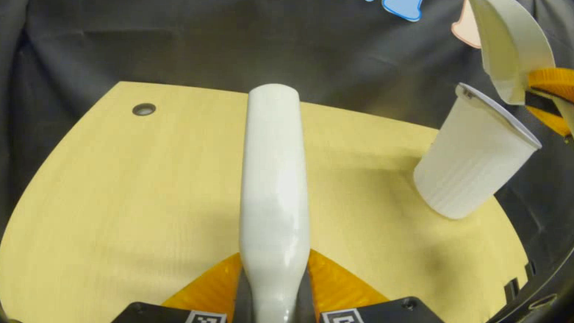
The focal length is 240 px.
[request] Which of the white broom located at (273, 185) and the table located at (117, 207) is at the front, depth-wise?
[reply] The white broom is closer.
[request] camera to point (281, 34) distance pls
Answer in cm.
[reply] Maybe 57.2 cm.
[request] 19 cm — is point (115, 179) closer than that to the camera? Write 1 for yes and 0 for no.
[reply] 0
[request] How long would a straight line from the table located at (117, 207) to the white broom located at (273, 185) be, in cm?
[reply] The distance is about 30.1 cm.
